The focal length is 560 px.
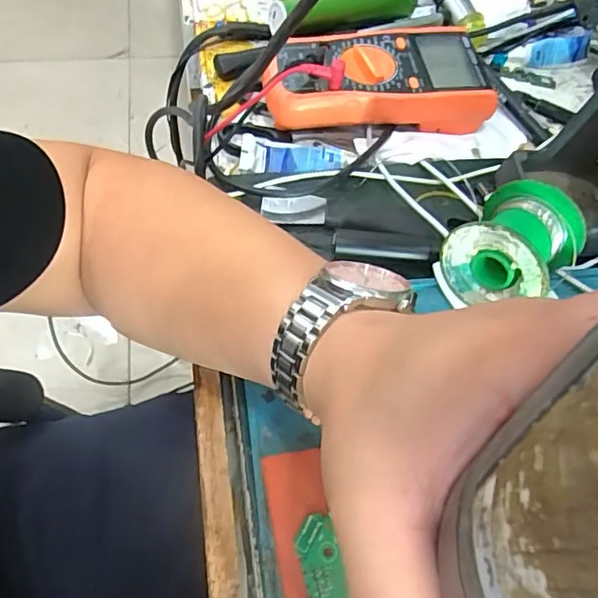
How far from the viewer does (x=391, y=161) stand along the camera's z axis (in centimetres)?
43.1

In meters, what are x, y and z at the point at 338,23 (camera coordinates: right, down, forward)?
(0.037, -0.264, 0.528)

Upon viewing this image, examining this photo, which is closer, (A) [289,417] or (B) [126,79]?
(A) [289,417]

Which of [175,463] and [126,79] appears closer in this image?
[175,463]

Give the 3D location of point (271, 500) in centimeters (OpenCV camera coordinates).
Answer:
(-1.4, 10.0, 28.5)

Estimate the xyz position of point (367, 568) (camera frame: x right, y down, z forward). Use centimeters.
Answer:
(1.7, 6.7, 14.5)

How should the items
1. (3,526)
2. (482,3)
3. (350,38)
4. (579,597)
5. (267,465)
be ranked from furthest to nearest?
(482,3), (350,38), (3,526), (267,465), (579,597)

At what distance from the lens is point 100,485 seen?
1.449 ft

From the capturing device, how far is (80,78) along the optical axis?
1.87 m

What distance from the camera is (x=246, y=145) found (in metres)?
0.43

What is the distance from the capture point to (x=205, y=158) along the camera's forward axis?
42.1 cm

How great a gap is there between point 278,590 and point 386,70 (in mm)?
375

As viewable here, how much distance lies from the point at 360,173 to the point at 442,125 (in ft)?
0.32

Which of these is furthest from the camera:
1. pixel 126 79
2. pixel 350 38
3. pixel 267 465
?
pixel 126 79

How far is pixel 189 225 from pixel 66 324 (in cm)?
102.7

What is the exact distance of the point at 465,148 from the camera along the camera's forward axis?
460mm

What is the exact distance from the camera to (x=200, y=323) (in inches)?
10.46

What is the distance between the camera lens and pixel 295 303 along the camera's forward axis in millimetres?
230

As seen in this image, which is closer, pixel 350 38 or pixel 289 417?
pixel 289 417

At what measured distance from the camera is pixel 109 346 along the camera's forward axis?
1.20 metres

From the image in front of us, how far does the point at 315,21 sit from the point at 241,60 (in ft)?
0.32

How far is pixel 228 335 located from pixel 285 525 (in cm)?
9.9

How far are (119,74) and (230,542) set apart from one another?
181.4cm
